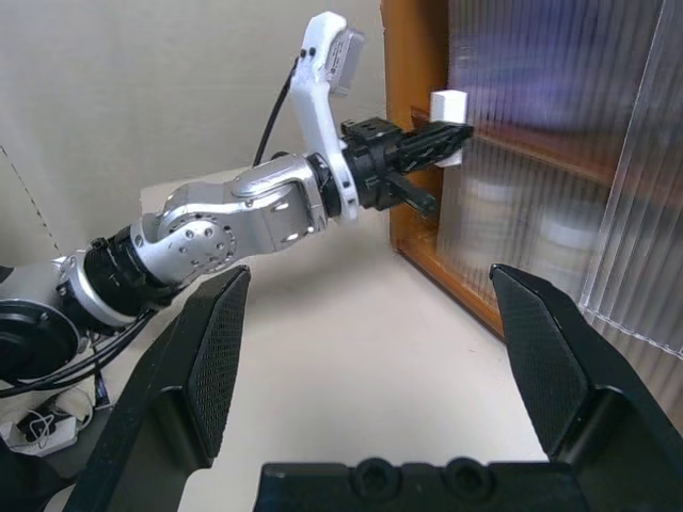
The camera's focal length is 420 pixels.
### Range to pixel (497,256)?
32.9 cm

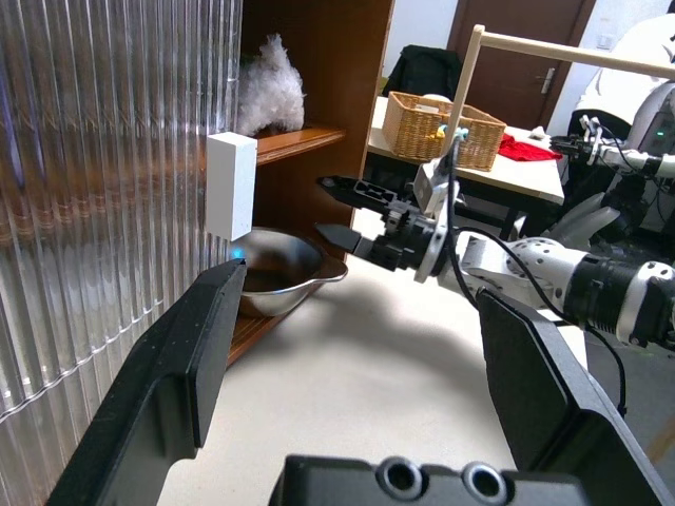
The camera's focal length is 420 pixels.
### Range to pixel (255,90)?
29.7 cm

